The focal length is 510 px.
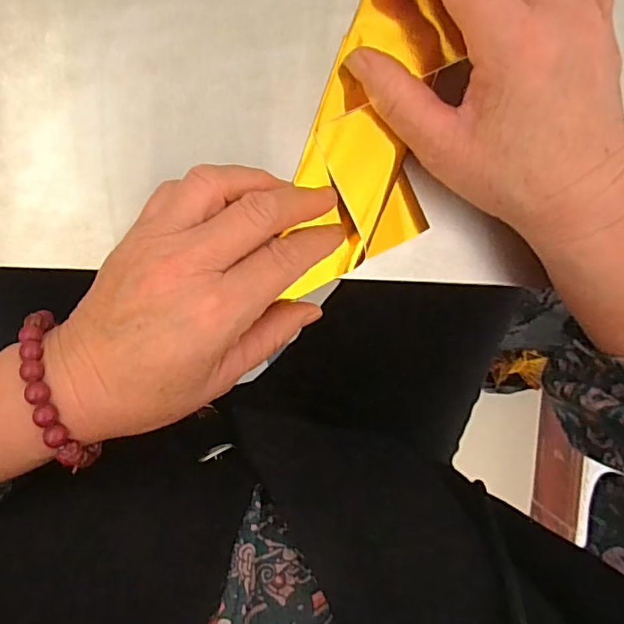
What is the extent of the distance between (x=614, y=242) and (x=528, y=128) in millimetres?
61

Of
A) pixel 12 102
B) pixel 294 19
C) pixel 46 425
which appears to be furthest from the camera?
pixel 294 19

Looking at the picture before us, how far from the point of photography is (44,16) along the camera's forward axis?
218 mm

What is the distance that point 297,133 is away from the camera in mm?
258

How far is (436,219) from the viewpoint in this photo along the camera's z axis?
0.916ft

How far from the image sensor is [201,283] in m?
0.205

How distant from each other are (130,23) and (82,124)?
0.054 metres

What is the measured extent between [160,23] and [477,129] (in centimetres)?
15.5

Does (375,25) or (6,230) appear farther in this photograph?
(375,25)

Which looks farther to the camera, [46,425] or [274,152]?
[274,152]

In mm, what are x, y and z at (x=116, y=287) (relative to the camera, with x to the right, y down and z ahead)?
(-87, -11, 208)

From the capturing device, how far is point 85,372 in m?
0.203

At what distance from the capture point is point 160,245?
0.208 m

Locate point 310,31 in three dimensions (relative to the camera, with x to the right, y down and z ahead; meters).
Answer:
(-0.004, -0.139, 0.251)

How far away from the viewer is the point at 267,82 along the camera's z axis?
25.1 centimetres

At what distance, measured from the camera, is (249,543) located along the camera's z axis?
0.707ft

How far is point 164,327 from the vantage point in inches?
7.98

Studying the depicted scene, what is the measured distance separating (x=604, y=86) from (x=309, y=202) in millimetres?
127

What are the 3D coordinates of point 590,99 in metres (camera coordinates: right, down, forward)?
(0.107, -0.087, 0.233)

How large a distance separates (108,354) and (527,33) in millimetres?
210

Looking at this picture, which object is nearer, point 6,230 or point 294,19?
point 6,230

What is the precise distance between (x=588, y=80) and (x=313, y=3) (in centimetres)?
12.4

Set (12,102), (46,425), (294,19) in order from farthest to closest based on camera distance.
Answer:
(294,19), (12,102), (46,425)
